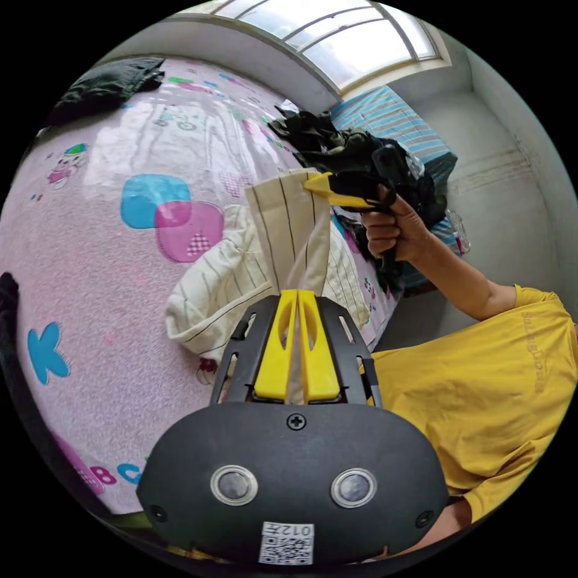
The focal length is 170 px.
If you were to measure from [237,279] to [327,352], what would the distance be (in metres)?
0.192

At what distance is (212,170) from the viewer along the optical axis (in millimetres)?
277

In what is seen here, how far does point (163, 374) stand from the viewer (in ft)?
0.520

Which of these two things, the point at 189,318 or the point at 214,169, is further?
the point at 214,169

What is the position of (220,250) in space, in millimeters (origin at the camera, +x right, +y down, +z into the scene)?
(-101, -63, 227)

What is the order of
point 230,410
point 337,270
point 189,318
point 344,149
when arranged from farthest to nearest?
point 344,149 > point 337,270 > point 189,318 > point 230,410

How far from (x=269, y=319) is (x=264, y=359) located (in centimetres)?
2.6

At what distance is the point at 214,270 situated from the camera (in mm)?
204

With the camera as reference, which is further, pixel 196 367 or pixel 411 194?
pixel 411 194

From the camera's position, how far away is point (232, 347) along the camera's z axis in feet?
0.257

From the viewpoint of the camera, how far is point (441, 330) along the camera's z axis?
1344 millimetres

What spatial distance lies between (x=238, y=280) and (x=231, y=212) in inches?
5.85

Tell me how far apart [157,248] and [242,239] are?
130mm

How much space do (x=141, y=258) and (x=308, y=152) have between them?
729mm

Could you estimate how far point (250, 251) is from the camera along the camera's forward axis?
25.8 centimetres

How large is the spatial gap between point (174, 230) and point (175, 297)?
118 millimetres

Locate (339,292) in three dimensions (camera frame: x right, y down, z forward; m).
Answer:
(0.108, -0.003, 0.365)

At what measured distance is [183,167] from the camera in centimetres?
23.1

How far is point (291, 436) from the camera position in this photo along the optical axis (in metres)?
0.042

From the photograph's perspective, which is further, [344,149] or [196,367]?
[344,149]

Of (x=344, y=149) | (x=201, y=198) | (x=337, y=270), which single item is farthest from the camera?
(x=344, y=149)

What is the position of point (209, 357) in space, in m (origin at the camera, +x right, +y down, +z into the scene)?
(-0.097, 0.075, 0.181)

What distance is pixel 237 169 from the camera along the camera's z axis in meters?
0.325
